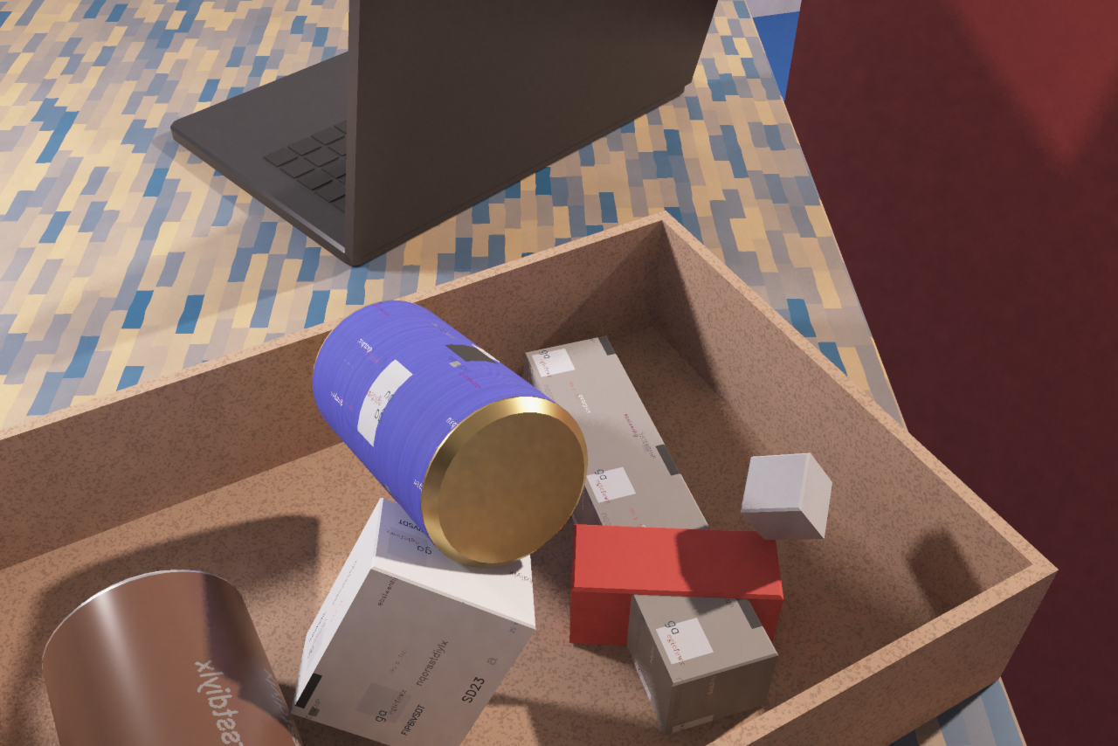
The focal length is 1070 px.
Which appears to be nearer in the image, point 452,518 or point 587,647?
point 452,518

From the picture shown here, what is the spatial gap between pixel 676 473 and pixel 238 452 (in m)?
0.204

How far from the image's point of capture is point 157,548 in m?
0.484

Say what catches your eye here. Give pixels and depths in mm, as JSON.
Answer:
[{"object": "block", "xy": [665, 572], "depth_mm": 429}]

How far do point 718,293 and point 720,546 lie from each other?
0.140m

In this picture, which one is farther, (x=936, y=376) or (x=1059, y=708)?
(x=936, y=376)

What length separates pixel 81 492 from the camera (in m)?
0.471

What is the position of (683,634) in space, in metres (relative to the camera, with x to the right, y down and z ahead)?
(0.048, 0.100, 0.410)

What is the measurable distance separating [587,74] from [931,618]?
0.394 metres

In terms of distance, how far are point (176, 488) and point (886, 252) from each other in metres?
1.289

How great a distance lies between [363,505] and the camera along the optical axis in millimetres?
503

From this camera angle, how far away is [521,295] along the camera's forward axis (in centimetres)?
53.2

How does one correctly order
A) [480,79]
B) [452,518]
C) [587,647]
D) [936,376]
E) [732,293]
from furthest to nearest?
[936,376] → [480,79] → [732,293] → [587,647] → [452,518]

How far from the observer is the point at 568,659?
0.444 meters

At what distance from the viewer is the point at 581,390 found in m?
0.507

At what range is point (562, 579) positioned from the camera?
0.474 meters

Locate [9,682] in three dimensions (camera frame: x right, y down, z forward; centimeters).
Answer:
(-22.3, 12.6, 43.4)

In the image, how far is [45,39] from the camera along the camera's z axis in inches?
33.51
